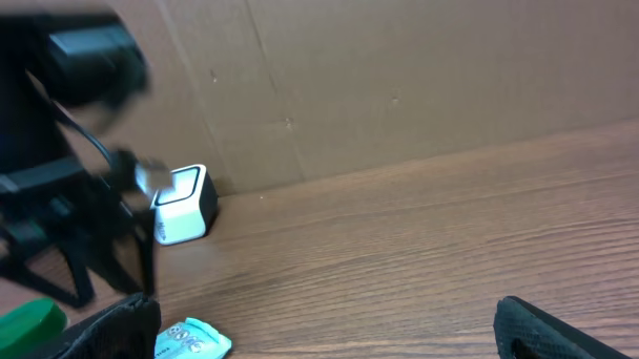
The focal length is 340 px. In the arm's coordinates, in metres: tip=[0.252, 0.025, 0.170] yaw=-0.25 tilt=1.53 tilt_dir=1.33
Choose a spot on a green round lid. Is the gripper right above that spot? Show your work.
Green round lid: pixel (34, 323)
Going straight down, the gripper lands: below the image
Gap right in the image ≈ -0.312 m
Gap up in the image ≈ 0.150 m
Image right, in the arm's axes = (cos(yaw), sin(yaw)) = (cos(-0.25), sin(-0.25)) = (0.969, -0.247)
Image up, in the arm's axes = (-sin(yaw), cos(yaw)) = (0.247, 0.969)
Move = gap right · image right + gap up · image up = -0.312 · (0.969, -0.247) + 0.150 · (0.247, 0.969) = (-0.265, 0.222) m
Goal = tip + move = (0.252, 0.025) + (-0.265, 0.222) = (-0.013, 0.247) m
Distance to move = √((-0.265)² + 0.222²) = 0.346 m
Lined up (within 0.02 m)? 0.346 ≥ 0.02, so no
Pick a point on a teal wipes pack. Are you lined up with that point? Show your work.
Teal wipes pack: pixel (192, 346)
Going straight down, the gripper lands: below the image
Gap right in the image ≈ -0.180 m
Gap up in the image ≈ 0.146 m
Image right, in the arm's axes = (cos(yaw), sin(yaw)) = (cos(-0.25), sin(-0.25)) = (0.969, -0.247)
Image up, in the arm's axes = (-sin(yaw), cos(yaw)) = (0.247, 0.969)
Move = gap right · image right + gap up · image up = -0.180 · (0.969, -0.247) + 0.146 · (0.247, 0.969) = (-0.138, 0.186) m
Goal = tip + move = (0.252, 0.025) + (-0.138, 0.186) = (0.114, 0.211) m
Distance to move = √((-0.138)² + 0.186²) = 0.232 m
Lined up (within 0.02 m)? 0.232 ≥ 0.02, so no
